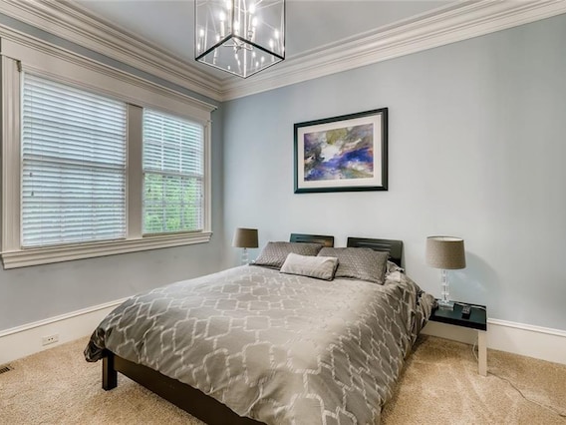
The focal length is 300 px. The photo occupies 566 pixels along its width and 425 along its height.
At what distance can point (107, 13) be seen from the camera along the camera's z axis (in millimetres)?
2813

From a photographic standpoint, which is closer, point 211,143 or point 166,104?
point 166,104

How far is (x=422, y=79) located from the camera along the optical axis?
306 cm

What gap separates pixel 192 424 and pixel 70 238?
210cm

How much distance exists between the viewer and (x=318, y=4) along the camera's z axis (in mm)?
2715

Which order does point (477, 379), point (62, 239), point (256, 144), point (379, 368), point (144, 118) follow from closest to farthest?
point (379, 368), point (477, 379), point (62, 239), point (144, 118), point (256, 144)

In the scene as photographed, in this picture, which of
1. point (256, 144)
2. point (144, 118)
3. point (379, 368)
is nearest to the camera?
point (379, 368)

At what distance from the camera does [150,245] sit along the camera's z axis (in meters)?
3.55

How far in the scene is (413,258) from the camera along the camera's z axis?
122 inches

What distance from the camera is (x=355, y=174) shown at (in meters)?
3.41

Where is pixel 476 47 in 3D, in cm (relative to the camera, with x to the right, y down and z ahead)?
(178, -152, 281)

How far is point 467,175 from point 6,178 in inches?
157

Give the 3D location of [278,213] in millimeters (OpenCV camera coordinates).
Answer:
(-60, 20, 4019)

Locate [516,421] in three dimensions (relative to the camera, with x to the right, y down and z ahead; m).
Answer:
(1.36, 1.22, 1.79)

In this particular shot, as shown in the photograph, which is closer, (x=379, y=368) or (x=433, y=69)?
(x=379, y=368)

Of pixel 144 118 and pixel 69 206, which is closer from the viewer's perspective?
pixel 69 206

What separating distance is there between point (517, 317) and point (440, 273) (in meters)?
0.67

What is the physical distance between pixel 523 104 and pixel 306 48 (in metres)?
2.17

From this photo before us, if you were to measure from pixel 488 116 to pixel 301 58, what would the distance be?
2.08 meters

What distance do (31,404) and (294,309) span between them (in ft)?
5.87

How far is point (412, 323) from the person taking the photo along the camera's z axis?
246 centimetres

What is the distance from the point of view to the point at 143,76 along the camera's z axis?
3.49 metres

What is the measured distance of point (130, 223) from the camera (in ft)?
10.9
